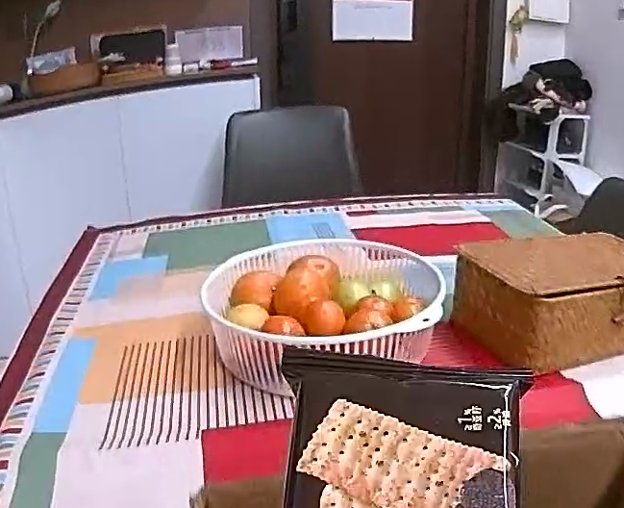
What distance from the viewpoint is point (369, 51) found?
234.8 centimetres

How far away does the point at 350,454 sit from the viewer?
0.389 feet

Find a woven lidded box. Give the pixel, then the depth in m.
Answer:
(567, 295), 0.545 m

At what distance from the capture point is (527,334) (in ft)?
1.815

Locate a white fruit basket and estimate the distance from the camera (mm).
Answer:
(322,305), 558 mm

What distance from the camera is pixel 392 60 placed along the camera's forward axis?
7.783 ft

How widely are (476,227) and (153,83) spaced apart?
1.242 metres

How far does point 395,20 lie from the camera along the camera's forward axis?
91.19 inches

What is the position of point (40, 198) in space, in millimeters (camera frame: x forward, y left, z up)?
(1858, 912, 227)

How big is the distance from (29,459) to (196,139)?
1.535 meters

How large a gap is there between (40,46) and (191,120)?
0.715m

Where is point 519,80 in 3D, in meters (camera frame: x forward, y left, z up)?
(2.277, -0.816, 0.751)

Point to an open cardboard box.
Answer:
(606, 493)

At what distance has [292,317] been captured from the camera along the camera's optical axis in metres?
0.557

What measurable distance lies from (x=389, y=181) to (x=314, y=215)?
150.1 centimetres

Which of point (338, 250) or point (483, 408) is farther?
point (338, 250)

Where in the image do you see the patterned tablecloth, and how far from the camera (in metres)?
(115, 416), 0.538 metres

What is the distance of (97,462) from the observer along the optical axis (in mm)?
472

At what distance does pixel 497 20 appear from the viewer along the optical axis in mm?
2190

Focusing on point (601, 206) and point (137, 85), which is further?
point (137, 85)

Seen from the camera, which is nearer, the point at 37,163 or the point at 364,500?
the point at 364,500
